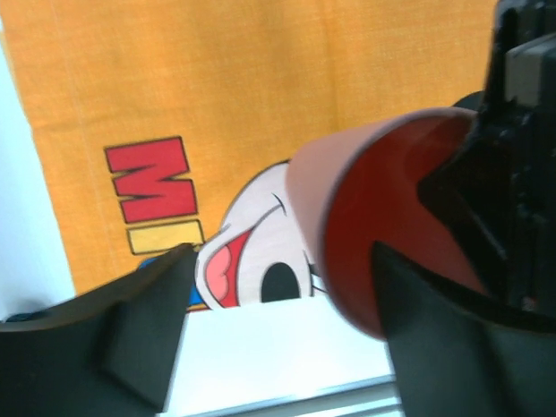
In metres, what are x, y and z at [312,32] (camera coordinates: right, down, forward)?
(0.030, -0.154, 0.302)

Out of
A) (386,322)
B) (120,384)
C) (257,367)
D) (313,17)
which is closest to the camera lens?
(120,384)

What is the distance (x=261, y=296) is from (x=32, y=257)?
235 mm

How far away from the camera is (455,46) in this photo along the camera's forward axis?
0.31 m

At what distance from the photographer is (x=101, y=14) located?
30.0 centimetres

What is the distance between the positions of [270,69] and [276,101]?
0.03 meters

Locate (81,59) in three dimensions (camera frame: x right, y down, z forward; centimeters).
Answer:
(-17.5, -13.3, 30.8)

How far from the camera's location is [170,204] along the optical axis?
13.30 inches

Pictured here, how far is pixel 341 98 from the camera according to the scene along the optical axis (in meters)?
0.32

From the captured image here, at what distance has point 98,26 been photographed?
0.30 meters

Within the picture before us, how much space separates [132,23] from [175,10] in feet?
0.13

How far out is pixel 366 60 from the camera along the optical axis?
30.8cm

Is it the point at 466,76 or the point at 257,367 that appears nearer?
the point at 466,76

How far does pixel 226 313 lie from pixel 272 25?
0.28 meters

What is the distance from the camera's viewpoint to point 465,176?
126 mm

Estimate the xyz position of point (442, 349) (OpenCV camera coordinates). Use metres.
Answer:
(0.041, 0.035, 0.087)

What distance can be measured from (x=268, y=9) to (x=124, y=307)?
28.8 centimetres

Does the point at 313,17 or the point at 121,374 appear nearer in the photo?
the point at 121,374

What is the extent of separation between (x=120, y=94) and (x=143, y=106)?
0.02m

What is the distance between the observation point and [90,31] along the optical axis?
0.993 ft

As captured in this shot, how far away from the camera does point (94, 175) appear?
331mm

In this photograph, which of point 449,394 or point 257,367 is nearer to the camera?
point 449,394

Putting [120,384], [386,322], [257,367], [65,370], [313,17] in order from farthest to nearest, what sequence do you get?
[257,367], [313,17], [386,322], [120,384], [65,370]
